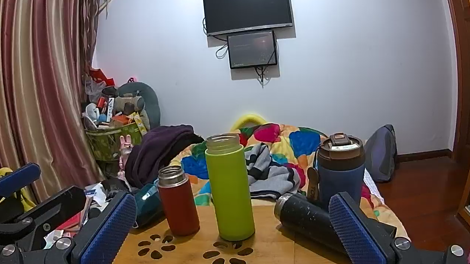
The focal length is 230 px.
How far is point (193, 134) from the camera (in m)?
1.297
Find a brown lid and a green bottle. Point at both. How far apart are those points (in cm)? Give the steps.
Brown lid: at (342, 151), depth ≈ 30.6 cm
Green bottle: at (224, 154), depth ≈ 33.4 cm
Difference in the image plane ≈ 17.2 cm
Depth difference = 33.4 - 30.6 = 2.8 cm
Total distance = √(difference in the image plane² + depth difference²) = √(17.2² + 2.8²) = 17.4 cm
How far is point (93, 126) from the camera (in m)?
1.880
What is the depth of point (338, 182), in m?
0.320
